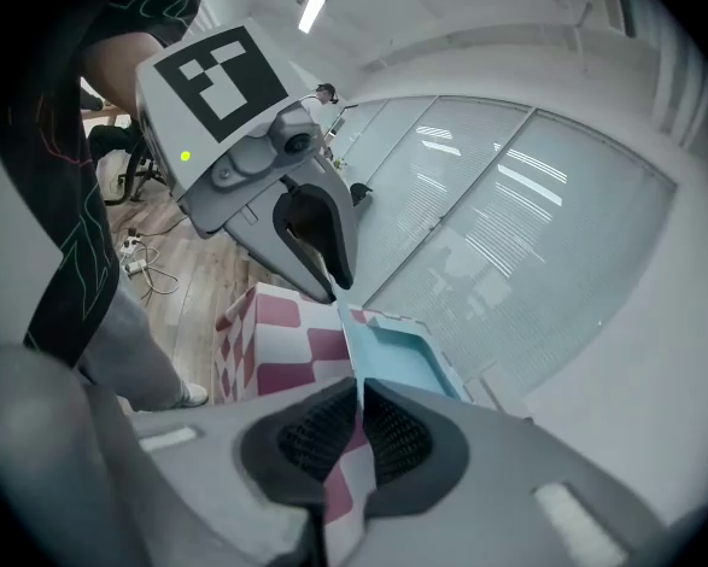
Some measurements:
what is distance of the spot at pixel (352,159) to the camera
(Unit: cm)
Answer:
Looks like 227.6 centimetres.
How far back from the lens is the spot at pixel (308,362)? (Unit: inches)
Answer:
10.2 inches, roughly.
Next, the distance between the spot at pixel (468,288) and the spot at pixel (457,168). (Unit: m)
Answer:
Approximately 0.915 metres.
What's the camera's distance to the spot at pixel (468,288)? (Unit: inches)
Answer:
Maybe 36.3 inches.
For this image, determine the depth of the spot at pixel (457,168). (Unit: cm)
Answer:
Approximately 110.2 centimetres.
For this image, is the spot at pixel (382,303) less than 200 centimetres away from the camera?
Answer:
yes
